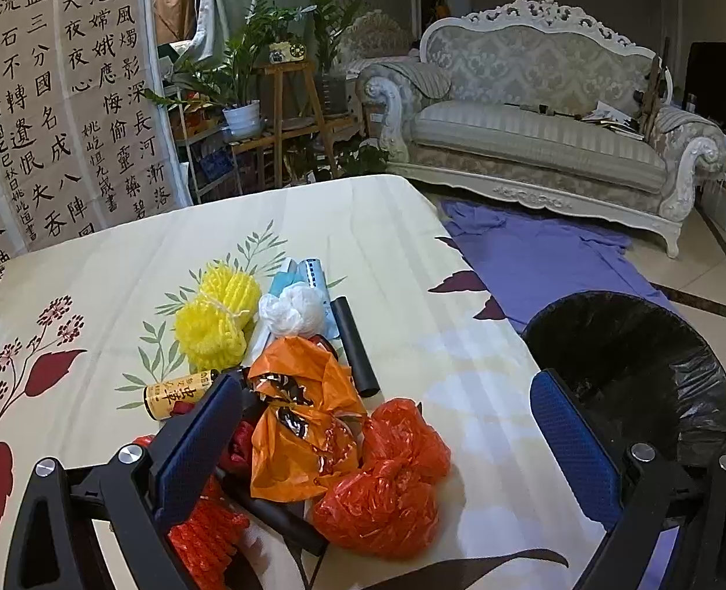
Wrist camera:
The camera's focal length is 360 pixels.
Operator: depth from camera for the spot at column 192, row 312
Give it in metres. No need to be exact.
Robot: 0.22 metres
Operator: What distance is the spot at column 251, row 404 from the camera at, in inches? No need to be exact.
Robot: 7 inches
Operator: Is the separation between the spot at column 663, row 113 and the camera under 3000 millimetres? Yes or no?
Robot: Yes
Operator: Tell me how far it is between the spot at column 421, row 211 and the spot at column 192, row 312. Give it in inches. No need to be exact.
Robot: 10 inches
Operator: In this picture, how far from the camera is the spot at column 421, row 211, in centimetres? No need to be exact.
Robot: 39 centimetres
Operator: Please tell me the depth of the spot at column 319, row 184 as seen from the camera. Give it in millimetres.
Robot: 473 millimetres
